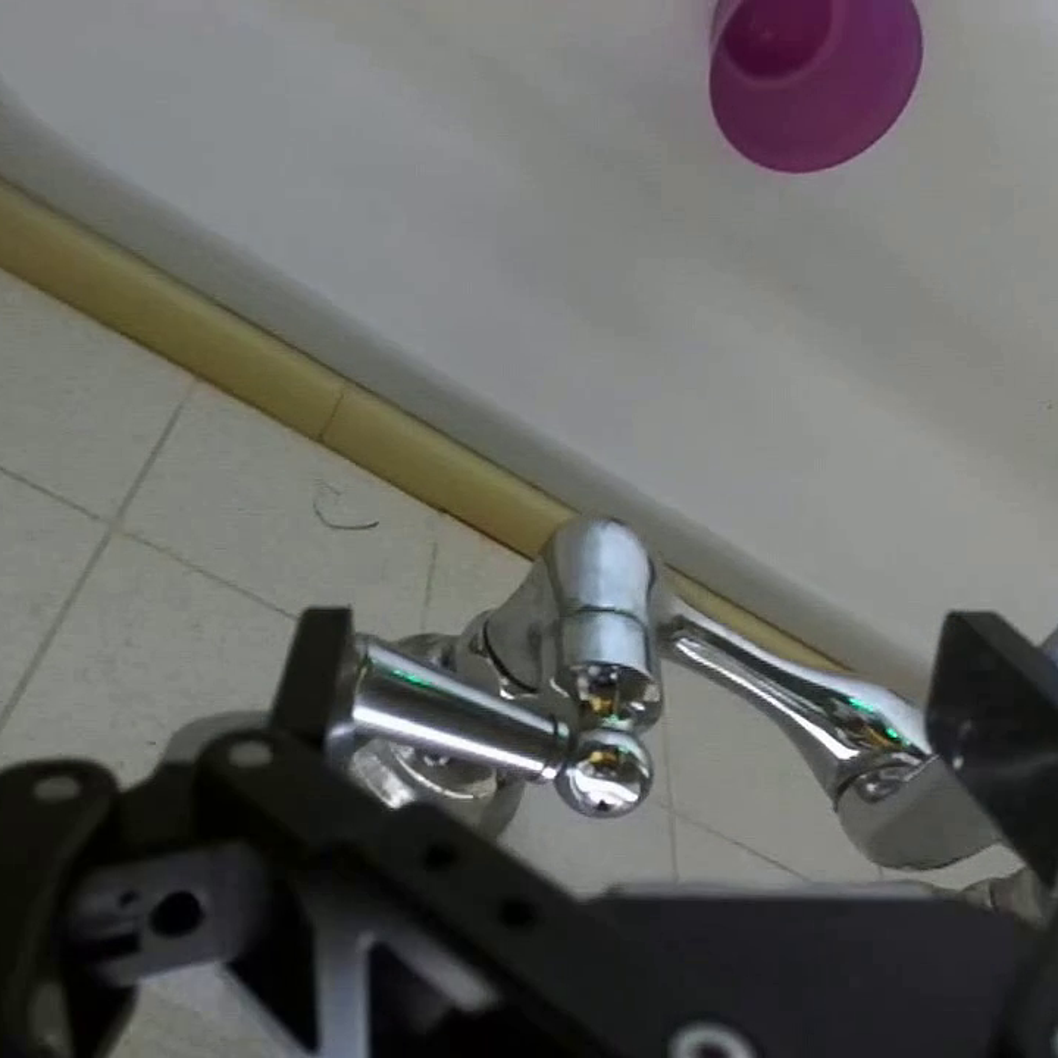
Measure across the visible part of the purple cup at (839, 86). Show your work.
True span ≈ 7.5 cm
Opposite edges: (710, 86), (914, 86)
Span in pixels = 914 − 710 = 204 px
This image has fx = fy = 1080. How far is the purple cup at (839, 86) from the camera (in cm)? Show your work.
Depth = focal length × true span / span in pixels = 1080 × 7.5 / 204 = 39.7 cm
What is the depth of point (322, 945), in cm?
9.6
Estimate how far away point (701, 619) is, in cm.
29.8
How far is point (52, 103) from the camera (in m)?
0.390
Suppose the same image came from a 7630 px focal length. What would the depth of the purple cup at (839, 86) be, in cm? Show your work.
Depth = focal length × true span / span in pixels = 7630 × 7.5 / 204 = 280.5 cm
